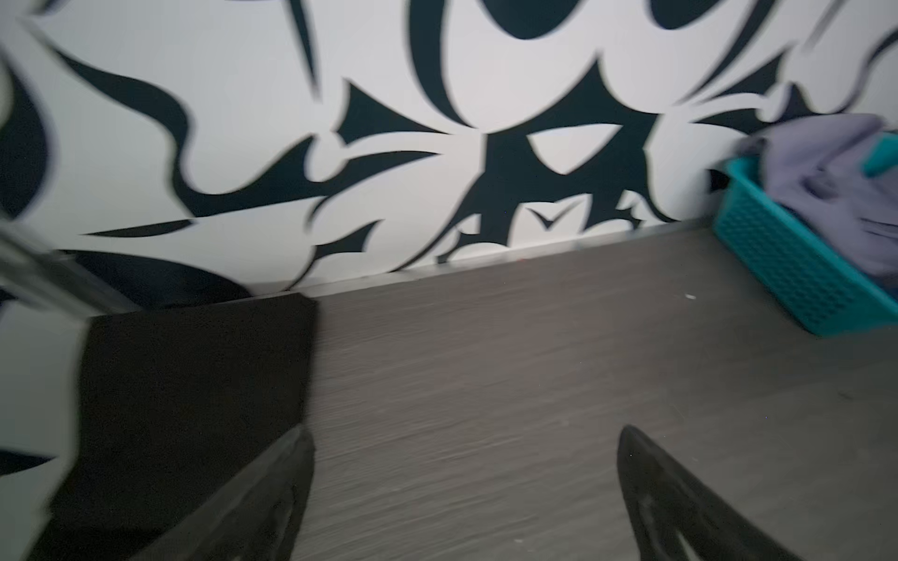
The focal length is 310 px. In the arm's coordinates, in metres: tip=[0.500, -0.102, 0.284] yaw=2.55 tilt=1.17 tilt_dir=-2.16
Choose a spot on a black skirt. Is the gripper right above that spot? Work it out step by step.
Black skirt: at (194, 379)
Spot straight below the gripper: (455, 521)
Error right in the image ≈ -0.255 m
Error up in the image ≈ 0.102 m
Image right, in the arm's axes = (cos(yaw), sin(yaw)) = (cos(2.55), sin(2.55)) = (-0.830, 0.558)
Image up, in the arm's axes = (-sin(yaw), cos(yaw)) = (-0.558, -0.830)
Move = error right × image right + error up × image up = -0.255 × (-0.830, 0.558) + 0.102 × (-0.558, -0.830) = (0.155, -0.227) m
New position = tip + move = (0.500, -0.102) + (0.155, -0.227) = (0.655, -0.329) m
Length of the move = √(0.155² + (-0.227)²) = 0.275 m
Lined up (within 0.02 m)? 0.275 ≥ 0.02, so no
